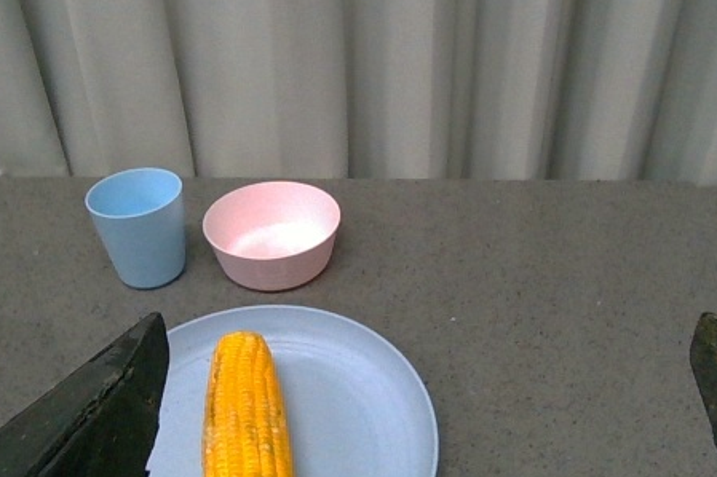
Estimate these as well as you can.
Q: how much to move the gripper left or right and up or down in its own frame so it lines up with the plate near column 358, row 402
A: It's 1.3 centimetres to the left and 27.2 centimetres down in the gripper's frame.
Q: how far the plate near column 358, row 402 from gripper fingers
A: Close to 35.1 centimetres.
